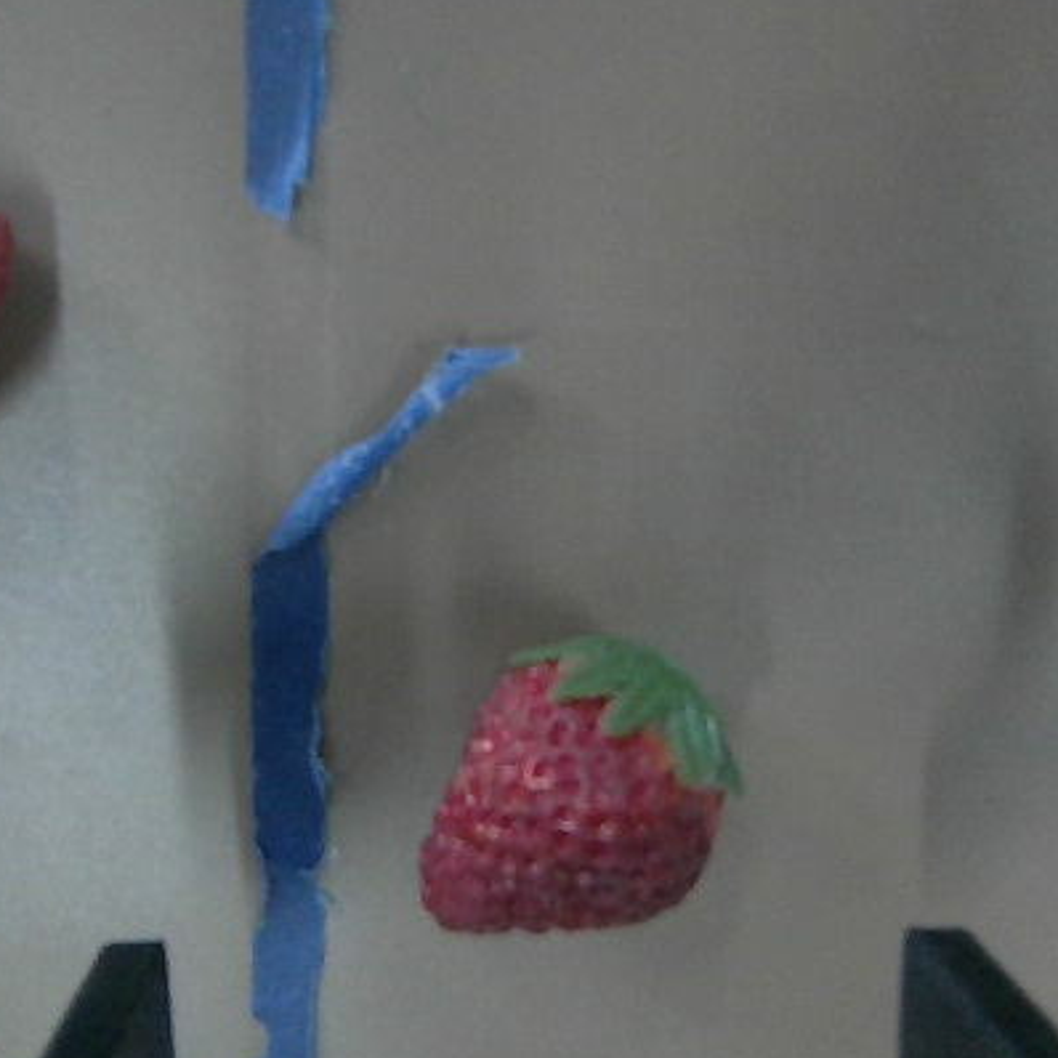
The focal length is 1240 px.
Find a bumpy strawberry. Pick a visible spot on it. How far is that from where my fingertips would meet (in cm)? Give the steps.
Where the fingertips would meet: pixel (528, 966), depth ≈ 16.0 cm
Bumpy strawberry: pixel (575, 822), depth ≈ 13.3 cm
Ahead = object depth - fingertip depth = 13.3 - 16.0 = -2.7 cm
Right of the fingertips ≈ 0.3 cm
Down from the fingertips ≈ -2.5 cm
Total distance = √(ahead² + right² + down²) = √((-2.7)² + 0.3² + (-2.5)²) = 3.7 cm
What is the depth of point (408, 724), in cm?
16.0
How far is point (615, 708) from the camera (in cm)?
13.6
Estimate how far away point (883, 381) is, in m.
0.15
